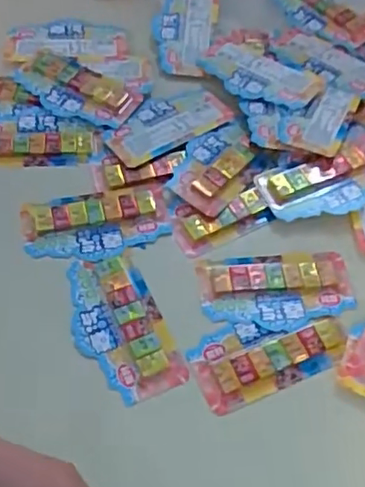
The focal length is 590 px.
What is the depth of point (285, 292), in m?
0.56
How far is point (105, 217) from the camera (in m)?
0.58
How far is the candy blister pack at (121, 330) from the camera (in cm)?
53.4
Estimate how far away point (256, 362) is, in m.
0.52
